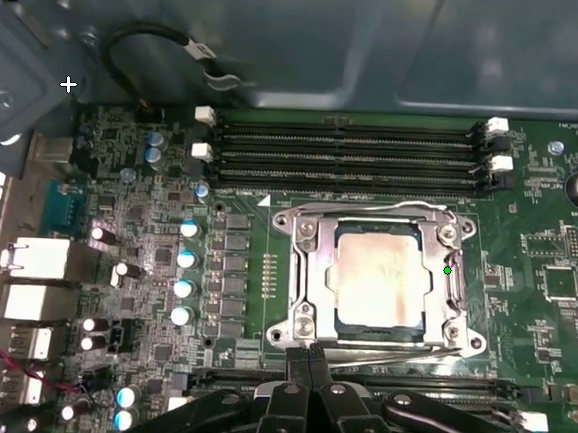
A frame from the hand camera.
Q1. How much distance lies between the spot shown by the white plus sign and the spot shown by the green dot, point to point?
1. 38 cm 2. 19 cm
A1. 2.

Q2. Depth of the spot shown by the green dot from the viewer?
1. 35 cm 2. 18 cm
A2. 2.

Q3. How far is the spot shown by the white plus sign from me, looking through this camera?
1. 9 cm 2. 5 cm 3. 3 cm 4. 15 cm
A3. 4.

